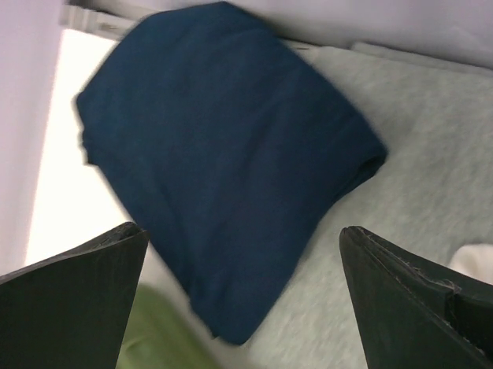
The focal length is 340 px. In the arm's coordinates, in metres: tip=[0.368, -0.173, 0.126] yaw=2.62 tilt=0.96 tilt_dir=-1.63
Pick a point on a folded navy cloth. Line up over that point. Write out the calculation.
Folded navy cloth: pixel (232, 157)
Where the gripper would land: (312, 211)
Error right in the image ~ -0.068 m
Error up in the image ~ 0.036 m
Image right, in the arm's axes = (cos(yaw), sin(yaw)) = (cos(2.62), sin(2.62)) = (-0.867, 0.498)
Image up, in the arm's axes = (-sin(yaw), cos(yaw)) = (-0.498, -0.867)
Move = error right * image right + error up * image up = -0.068 * (-0.867, 0.498) + 0.036 * (-0.498, -0.867) = (0.041, -0.065) m
Target = tip + move = (0.368, -0.173) + (0.041, -0.065) = (0.409, -0.238) m
Length of the move = sqrt(0.041**2 + (-0.065)**2) = 0.077 m
Lined up to begin with (within 0.02 m)? 0.077 >= 0.02, so no
